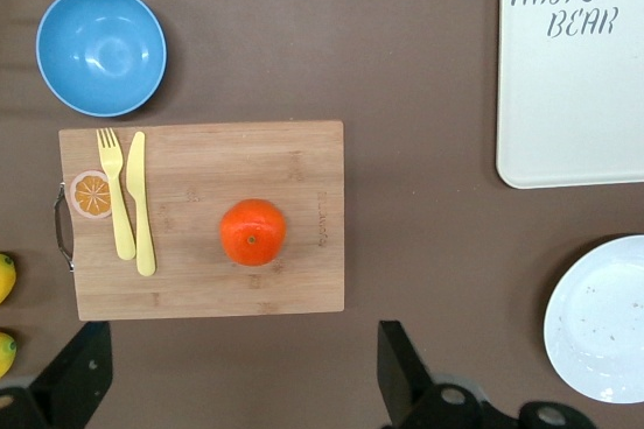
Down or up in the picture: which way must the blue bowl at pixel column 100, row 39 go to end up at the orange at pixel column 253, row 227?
down
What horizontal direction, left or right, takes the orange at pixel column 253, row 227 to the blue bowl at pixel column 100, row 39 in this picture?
left
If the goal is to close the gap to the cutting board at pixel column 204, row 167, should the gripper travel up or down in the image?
up
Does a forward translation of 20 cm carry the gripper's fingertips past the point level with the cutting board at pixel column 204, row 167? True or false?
false
